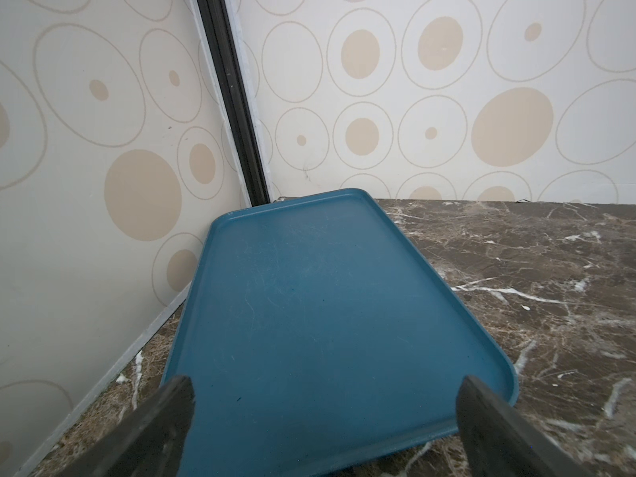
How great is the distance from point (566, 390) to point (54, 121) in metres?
0.472

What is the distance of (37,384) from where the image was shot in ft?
0.815

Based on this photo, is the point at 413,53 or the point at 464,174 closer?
the point at 413,53

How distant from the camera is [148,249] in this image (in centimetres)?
34.8

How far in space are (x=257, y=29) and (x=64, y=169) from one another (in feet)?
1.088

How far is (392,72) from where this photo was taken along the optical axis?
404 millimetres

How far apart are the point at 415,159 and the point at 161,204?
0.396 meters

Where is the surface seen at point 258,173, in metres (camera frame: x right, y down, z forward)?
(-0.115, -0.119, 0.523)

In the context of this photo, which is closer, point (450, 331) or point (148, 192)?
point (450, 331)

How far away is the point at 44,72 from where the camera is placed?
243 mm

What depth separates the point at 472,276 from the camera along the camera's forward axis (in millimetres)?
292

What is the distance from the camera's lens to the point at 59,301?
0.261m

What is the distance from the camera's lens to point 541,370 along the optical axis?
0.664 ft

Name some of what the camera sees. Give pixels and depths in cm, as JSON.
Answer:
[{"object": "empty teal-blue tray", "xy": [318, 309], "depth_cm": 28.2}]

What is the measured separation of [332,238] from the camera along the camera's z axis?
38.5 cm

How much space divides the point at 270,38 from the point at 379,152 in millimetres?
243

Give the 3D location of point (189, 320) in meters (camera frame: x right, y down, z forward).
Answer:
(-0.135, 0.081, 0.286)

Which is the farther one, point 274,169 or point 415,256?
point 274,169
